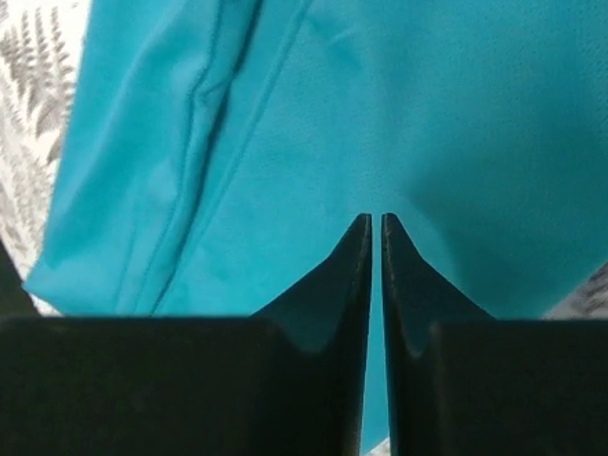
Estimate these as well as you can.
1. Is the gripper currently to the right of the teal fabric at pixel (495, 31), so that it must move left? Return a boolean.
false
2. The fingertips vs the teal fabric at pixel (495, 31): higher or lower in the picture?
lower
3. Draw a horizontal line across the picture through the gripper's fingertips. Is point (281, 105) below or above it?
above
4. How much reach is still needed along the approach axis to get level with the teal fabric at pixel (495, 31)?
3.1 cm
